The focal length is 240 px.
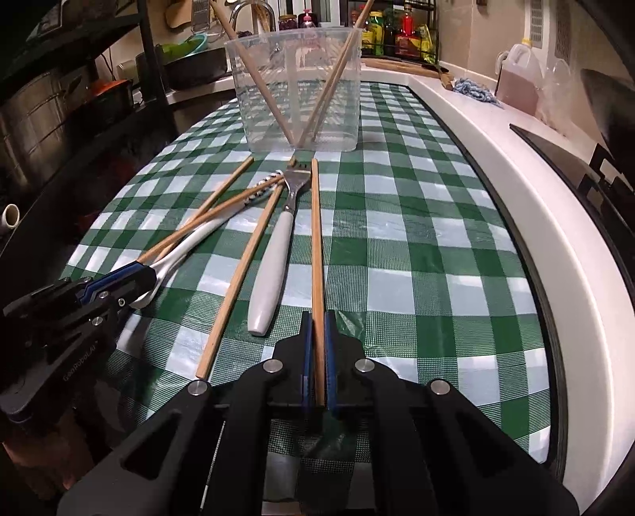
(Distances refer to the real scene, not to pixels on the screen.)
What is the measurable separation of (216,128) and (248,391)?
44.6 cm

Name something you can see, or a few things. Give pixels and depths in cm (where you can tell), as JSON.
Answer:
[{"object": "white counter", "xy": [495, 131], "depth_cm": 22.1}, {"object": "white-handled fork", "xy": [274, 254], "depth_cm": 16.2}, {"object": "blue cloth", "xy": [474, 89], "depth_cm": 36.0}, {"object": "white spoon", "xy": [186, 247], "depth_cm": 17.4}, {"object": "chopstick", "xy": [316, 237], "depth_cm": 17.7}, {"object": "clear plastic holder", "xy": [295, 91]}]

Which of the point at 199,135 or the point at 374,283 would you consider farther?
the point at 199,135

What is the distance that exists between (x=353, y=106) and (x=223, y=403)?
0.940 feet

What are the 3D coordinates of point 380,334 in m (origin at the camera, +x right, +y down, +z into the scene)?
(0.036, 0.043, 0.133)

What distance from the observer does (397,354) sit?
125 millimetres

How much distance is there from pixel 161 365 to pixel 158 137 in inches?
37.05

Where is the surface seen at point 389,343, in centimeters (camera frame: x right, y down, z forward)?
(4.2, 4.8, 12.9)

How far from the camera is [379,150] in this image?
0.271 metres

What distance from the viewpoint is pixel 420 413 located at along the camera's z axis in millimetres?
62

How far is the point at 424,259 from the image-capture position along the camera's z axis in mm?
165

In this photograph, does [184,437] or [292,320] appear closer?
[184,437]

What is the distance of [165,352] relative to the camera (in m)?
0.125

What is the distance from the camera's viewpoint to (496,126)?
0.783ft

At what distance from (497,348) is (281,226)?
0.175 m

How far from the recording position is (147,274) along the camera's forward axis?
0.140 metres

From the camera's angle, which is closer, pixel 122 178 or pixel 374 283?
pixel 374 283

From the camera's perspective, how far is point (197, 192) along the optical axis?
0.236 metres
